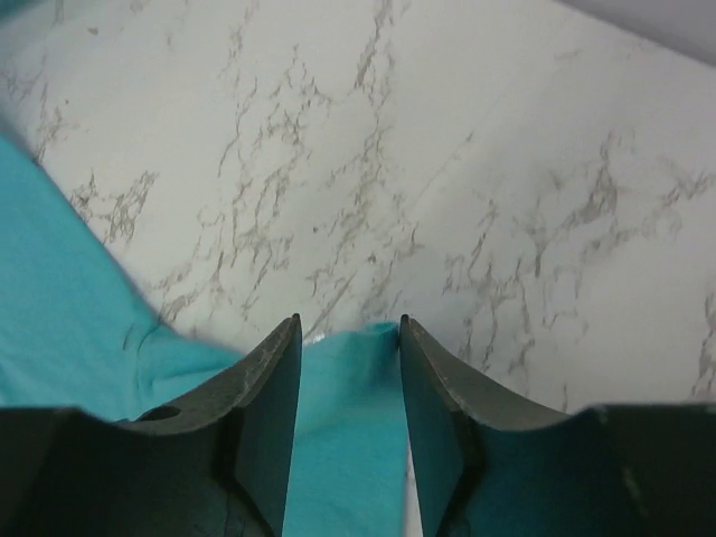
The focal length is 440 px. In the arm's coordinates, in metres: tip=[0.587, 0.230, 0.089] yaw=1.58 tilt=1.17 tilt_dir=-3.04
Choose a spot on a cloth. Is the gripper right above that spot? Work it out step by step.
Cloth: at (83, 344)
Going straight down, the gripper lands at: (377, 348)
Offset right in the image ≈ -0.182 m
Offset up in the image ≈ 0.011 m
Image right, in the arm's axes = (cos(yaw), sin(yaw)) = (cos(1.58), sin(1.58)) = (-0.009, 1.000)
Image up, in the arm's axes = (-sin(yaw), cos(yaw)) = (-1.000, -0.009)
Move = offset right * image right + offset up * image up = -0.182 * (-0.009, 1.000) + 0.011 * (-1.000, -0.009) = (-0.009, -0.182) m
Target = tip + move = (0.587, 0.230) + (-0.009, -0.182) = (0.578, 0.048) m
Length of the move = sqrt((-0.009)^2 + (-0.182)^2) = 0.182 m
Lined up (within 0.02 m)? 0.182 >= 0.02, so no
